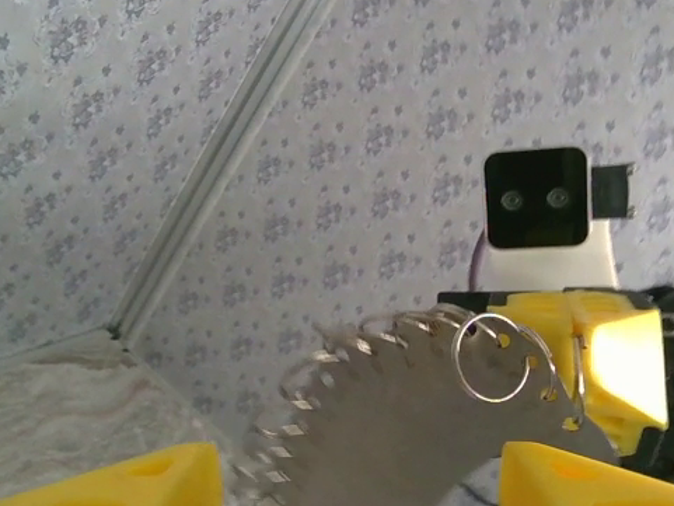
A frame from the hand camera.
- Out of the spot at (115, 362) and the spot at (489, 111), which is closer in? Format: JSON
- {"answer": "spot at (489, 111)"}
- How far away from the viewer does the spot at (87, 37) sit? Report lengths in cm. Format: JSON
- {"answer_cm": 53.0}
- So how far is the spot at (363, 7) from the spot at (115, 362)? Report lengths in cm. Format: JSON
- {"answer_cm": 62.5}
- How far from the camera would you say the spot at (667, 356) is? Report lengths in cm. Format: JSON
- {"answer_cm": 20.9}
